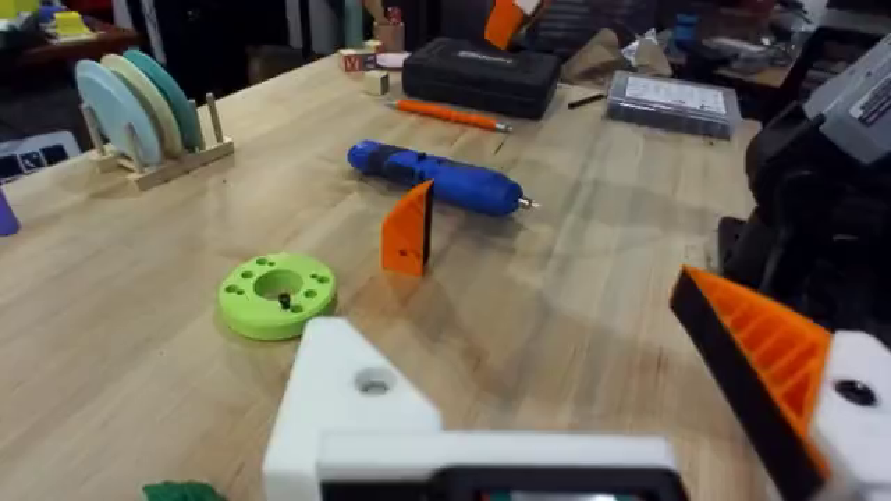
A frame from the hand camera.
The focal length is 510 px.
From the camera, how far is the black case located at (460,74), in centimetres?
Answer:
Around 77.3cm.
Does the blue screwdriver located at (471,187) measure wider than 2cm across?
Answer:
Yes.
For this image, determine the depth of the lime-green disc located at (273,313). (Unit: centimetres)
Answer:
Around 37.4cm.
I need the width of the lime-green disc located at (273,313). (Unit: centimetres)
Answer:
Around 8.7cm.
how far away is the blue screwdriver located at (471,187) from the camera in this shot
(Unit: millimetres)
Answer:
Around 521mm.
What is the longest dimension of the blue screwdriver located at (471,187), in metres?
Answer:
Around 0.221m.
